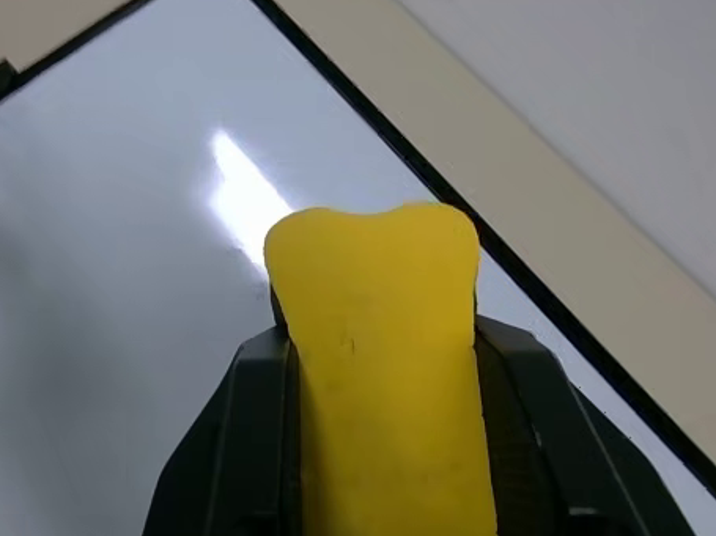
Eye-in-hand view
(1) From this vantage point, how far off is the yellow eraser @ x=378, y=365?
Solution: 0.089 m
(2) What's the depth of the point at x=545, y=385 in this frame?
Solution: 0.078 m
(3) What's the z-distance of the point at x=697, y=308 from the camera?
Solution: 0.181 m
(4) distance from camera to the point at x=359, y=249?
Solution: 0.098 m
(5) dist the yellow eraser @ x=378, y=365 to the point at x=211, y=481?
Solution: 0.032 m
